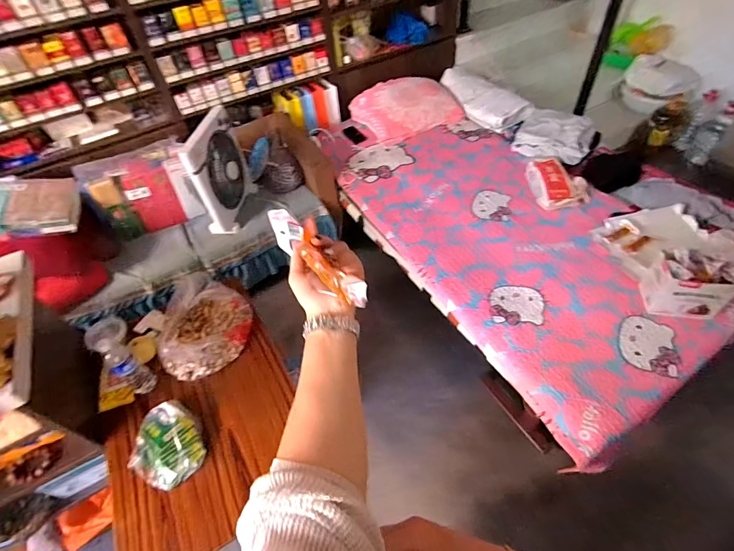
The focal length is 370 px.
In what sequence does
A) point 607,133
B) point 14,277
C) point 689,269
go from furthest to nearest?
point 607,133 → point 689,269 → point 14,277

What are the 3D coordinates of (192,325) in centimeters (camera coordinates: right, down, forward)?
(-53.7, 15.4, 114.7)

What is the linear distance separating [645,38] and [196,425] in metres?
2.59

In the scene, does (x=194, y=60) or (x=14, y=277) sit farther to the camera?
(x=194, y=60)

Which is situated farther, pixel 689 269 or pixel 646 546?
pixel 646 546

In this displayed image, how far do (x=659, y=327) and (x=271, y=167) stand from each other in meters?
1.50

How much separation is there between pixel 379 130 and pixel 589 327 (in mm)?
1198

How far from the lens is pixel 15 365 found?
0.73 metres

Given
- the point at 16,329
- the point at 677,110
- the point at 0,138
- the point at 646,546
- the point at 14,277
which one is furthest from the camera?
the point at 677,110

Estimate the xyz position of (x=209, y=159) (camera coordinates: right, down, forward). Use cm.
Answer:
(-58.2, -42.7, 137.9)

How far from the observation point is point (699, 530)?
1062 mm

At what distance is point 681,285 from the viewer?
1011mm

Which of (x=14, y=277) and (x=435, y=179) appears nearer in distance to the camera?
(x=14, y=277)

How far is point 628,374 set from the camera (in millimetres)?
1001

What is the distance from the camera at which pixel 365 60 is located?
1.85 metres

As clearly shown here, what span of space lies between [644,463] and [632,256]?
659mm

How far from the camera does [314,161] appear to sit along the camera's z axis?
1.57m

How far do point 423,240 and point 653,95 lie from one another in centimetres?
161.9

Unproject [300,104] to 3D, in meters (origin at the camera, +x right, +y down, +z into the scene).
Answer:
(-0.326, -0.836, 1.831)

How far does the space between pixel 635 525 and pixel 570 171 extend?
1.24m

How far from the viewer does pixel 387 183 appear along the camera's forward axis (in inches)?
62.32

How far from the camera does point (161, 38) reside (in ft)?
4.71

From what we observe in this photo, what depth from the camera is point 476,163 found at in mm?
1642
